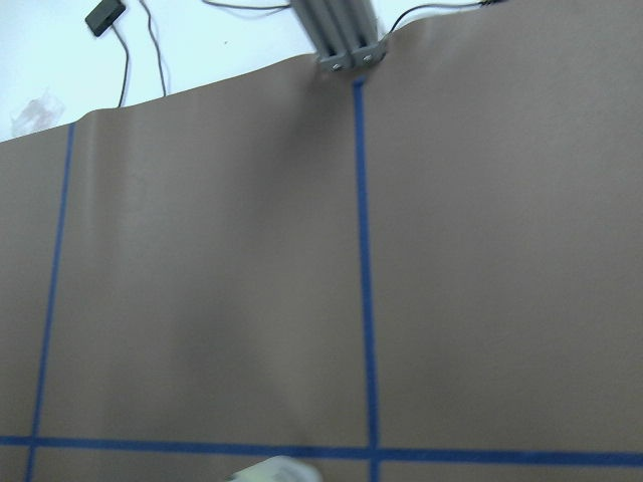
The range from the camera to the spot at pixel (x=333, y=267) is 45 cm.
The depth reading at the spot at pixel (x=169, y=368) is 49 cm.
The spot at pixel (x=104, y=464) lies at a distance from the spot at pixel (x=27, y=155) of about 43 cm.
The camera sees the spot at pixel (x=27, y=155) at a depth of 65 cm.
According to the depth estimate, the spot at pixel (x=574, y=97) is 41 cm from the camera.
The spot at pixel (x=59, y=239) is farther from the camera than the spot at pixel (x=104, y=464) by 10 cm.
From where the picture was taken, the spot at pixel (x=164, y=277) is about 52 cm away.
